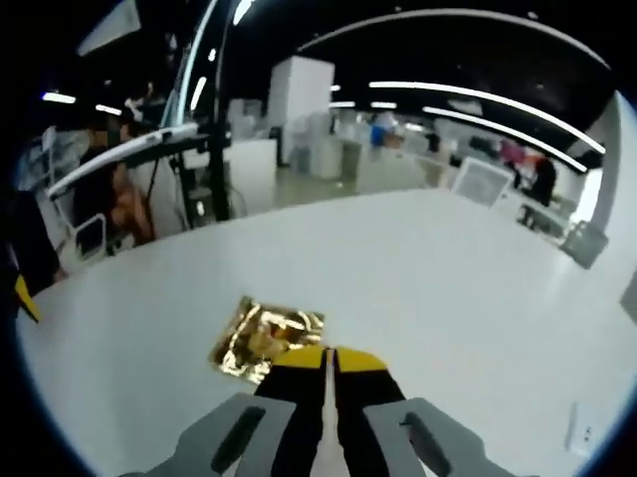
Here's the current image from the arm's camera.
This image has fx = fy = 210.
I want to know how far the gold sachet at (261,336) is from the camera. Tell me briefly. Looking through the camera, the gold sachet at (261,336) is about 13.5 cm away.
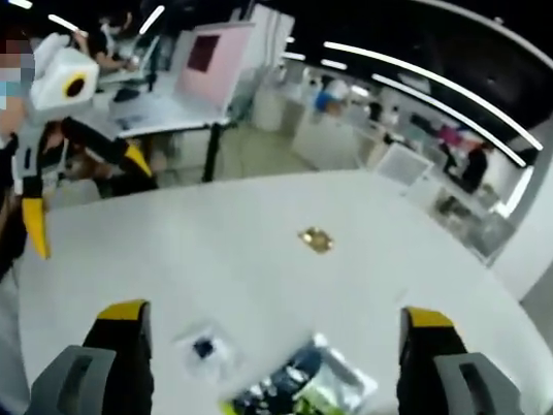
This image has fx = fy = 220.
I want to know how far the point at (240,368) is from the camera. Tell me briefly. Looking through the camera, the point at (240,368) is about 19.5 cm away.
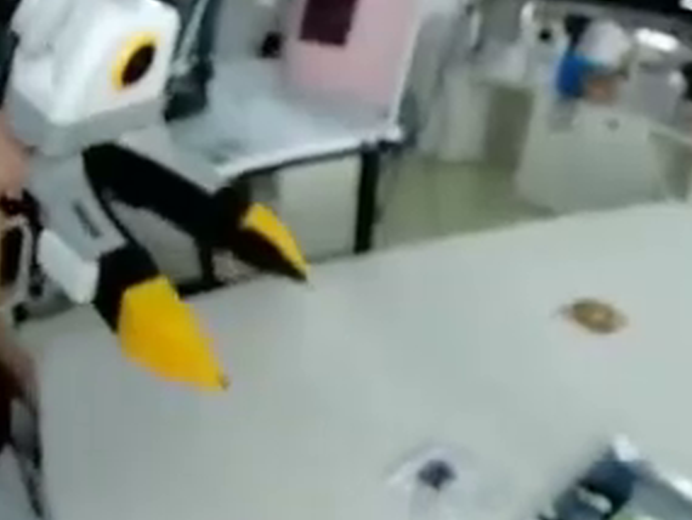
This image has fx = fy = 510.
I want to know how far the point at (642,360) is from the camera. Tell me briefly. Looking through the camera, the point at (642,360) is about 43.5 cm away.
